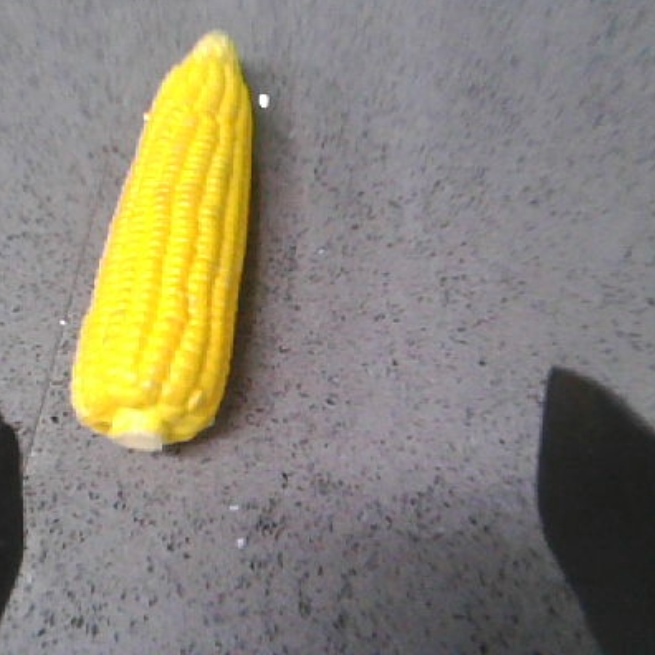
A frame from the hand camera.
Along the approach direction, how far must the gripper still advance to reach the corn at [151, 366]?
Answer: around 4.6 inches
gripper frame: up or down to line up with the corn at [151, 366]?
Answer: down
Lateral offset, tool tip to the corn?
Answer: 1.5 inches left
